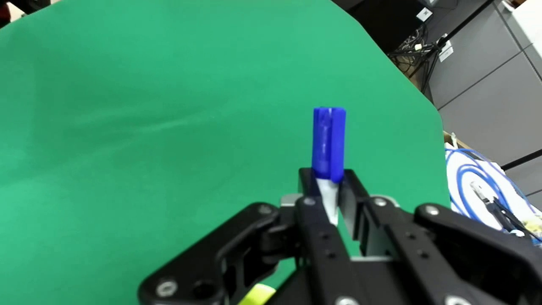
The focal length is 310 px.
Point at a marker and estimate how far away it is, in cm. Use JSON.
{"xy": [330, 117], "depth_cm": 15.9}
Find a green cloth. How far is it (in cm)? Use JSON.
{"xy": [162, 91], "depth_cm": 39.4}
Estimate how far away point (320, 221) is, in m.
0.11
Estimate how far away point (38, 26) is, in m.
0.36
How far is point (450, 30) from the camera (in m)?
2.46
